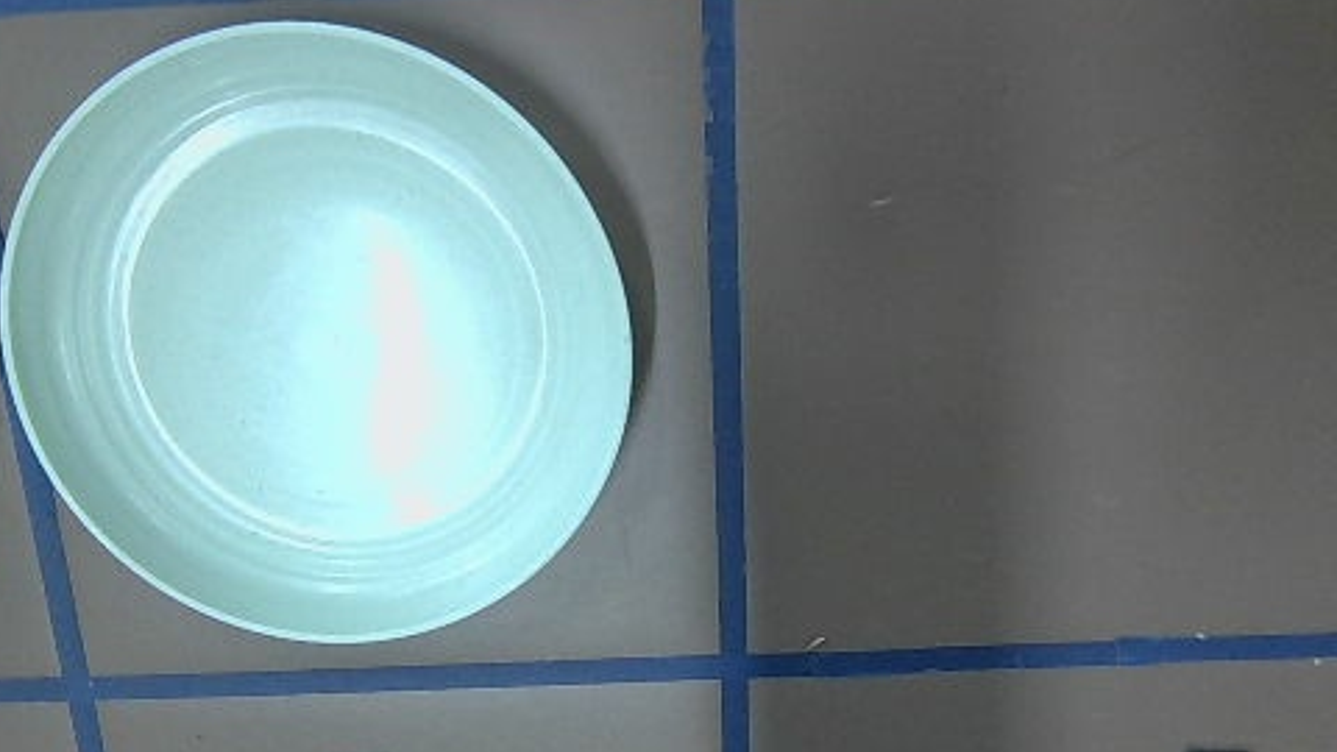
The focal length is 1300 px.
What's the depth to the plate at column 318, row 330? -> 16.8 in
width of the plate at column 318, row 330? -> 7.8 in
